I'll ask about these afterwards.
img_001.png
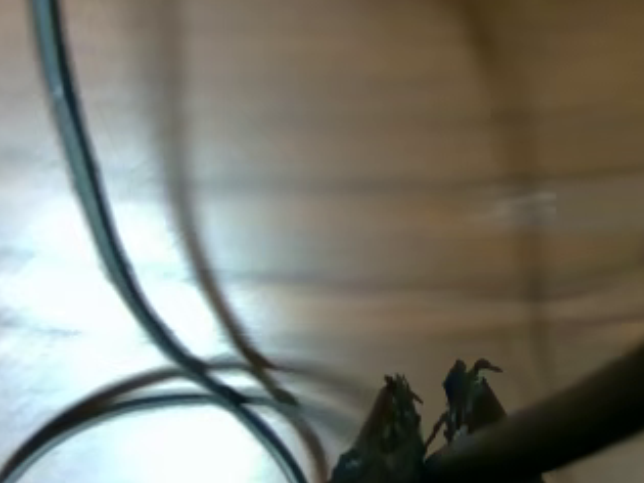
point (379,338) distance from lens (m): 0.190
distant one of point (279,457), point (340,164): point (279,457)
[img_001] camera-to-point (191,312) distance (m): 0.181
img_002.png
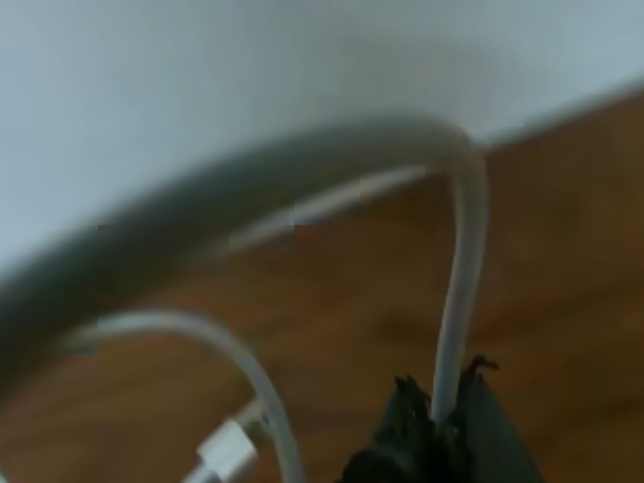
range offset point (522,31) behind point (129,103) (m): 0.046
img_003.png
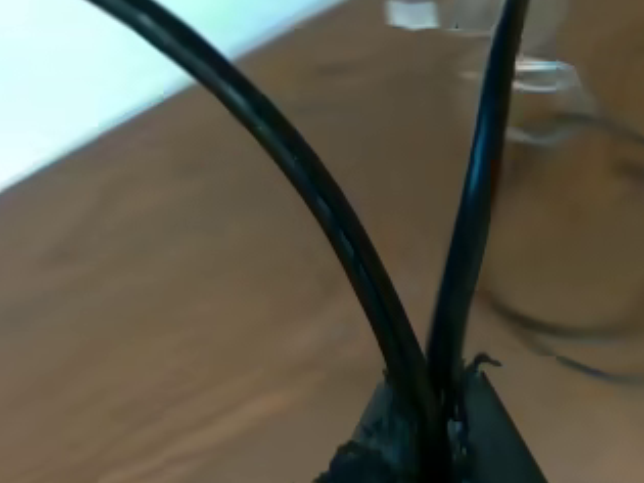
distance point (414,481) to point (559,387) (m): 0.469
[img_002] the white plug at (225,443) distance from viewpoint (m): 0.322
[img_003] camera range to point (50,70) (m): 0.626
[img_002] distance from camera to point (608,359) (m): 0.314
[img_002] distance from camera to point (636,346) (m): 0.314
